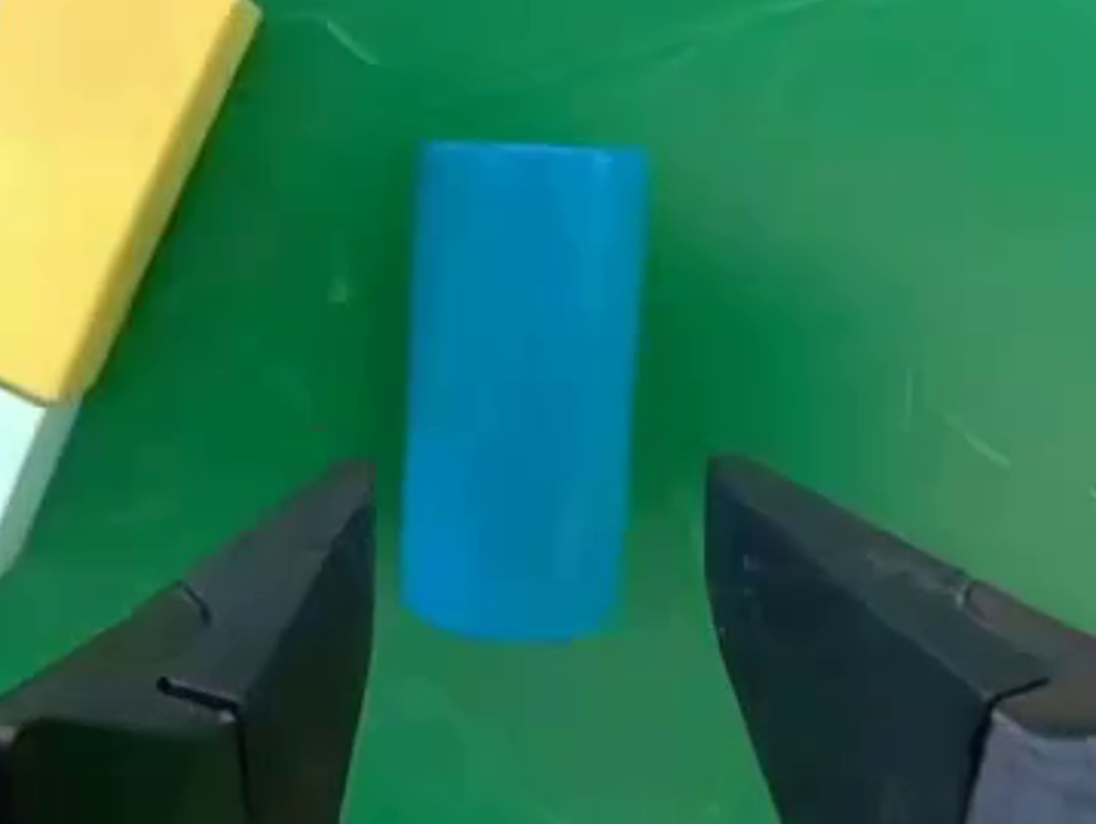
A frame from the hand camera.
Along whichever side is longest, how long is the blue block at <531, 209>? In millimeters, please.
I make the blue block at <531, 209> about 62 millimeters.
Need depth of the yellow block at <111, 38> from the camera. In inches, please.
Roughly 5.2 inches from the viewpoint.
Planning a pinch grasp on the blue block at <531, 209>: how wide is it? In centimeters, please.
About 2.9 centimeters across.
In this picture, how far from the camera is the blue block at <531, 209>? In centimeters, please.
Around 12.2 centimeters.
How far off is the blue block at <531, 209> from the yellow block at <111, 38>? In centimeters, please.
Close to 6.1 centimeters.
